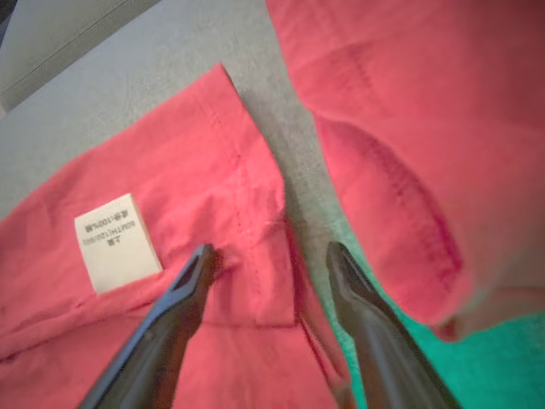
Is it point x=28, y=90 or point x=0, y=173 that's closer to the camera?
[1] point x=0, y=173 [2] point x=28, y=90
1
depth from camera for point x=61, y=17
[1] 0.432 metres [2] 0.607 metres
1
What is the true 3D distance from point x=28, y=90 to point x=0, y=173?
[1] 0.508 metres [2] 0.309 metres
2
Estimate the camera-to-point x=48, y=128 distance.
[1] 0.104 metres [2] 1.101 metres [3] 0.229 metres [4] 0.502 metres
3
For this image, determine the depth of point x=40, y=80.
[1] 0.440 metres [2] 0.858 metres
1
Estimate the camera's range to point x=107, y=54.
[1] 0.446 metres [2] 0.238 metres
2
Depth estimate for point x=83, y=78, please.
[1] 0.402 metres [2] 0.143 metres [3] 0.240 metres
3
